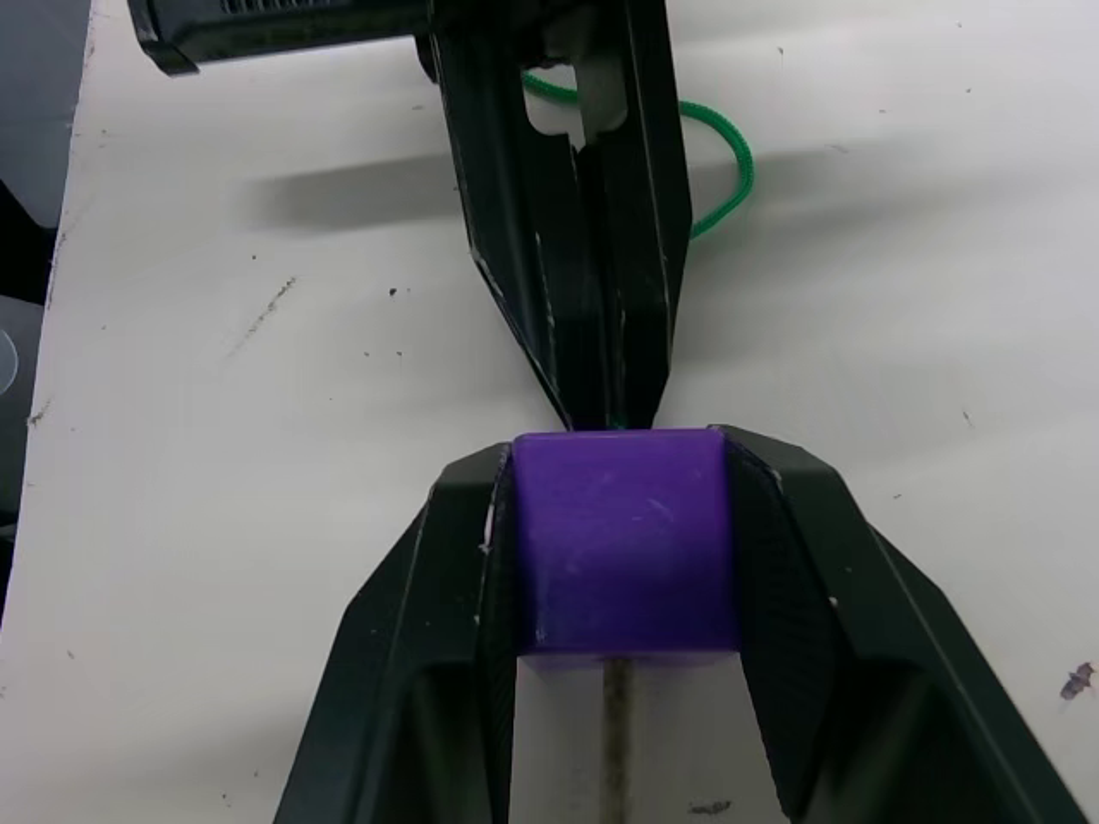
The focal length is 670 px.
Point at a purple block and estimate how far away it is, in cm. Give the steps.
Location: (625, 536)
Endpoints: (618, 431), (632, 655)
Apparent size = √((632 − 618)² + (655 − 431)²) = 224 px
Real size ≈ 2.8 cm
Depth = focal length × real size / apparent size = 670 × 2.8 / 224 = 8.4 cm
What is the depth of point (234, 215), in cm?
14.8
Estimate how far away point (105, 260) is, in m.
0.14
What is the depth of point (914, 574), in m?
0.07
